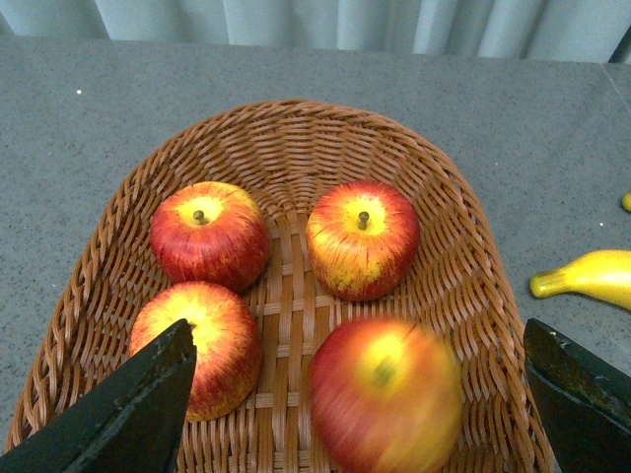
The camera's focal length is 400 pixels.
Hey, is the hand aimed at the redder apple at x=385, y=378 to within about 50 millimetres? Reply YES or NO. NO
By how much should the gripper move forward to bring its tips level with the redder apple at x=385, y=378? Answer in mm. 36
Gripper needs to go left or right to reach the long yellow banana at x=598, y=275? right
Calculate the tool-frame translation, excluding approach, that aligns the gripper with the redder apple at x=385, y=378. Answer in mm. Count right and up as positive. 20, -62
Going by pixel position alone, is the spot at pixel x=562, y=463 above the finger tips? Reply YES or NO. NO
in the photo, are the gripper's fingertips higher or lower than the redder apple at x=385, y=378 higher
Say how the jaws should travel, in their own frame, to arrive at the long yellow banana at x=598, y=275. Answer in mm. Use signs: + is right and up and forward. 185, -84, 142
